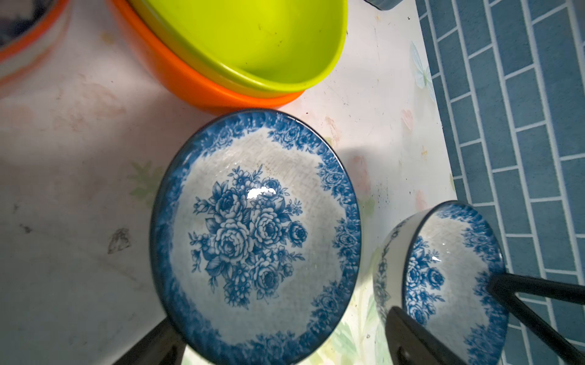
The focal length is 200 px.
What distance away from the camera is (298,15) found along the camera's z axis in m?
0.134

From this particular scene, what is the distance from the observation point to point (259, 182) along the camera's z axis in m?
0.126

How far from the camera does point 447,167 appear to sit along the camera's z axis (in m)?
0.418

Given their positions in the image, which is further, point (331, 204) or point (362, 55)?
point (362, 55)

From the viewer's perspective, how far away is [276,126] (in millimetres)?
108

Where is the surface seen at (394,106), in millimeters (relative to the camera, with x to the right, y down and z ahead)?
(163, -125, 308)

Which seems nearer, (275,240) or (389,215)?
(275,240)

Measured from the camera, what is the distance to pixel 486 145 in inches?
16.17

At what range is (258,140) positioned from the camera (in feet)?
0.362

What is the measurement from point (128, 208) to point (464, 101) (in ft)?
1.897

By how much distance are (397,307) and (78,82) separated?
7.24 inches

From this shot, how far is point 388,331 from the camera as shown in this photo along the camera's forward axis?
90 millimetres

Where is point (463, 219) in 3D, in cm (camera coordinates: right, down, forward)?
(14.1, 1.8, 16.2)

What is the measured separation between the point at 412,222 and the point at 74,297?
8.13 inches

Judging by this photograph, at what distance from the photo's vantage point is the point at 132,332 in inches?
4.18

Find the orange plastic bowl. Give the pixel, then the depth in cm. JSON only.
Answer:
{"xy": [189, 82], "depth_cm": 8.9}

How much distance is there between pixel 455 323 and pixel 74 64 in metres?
0.294
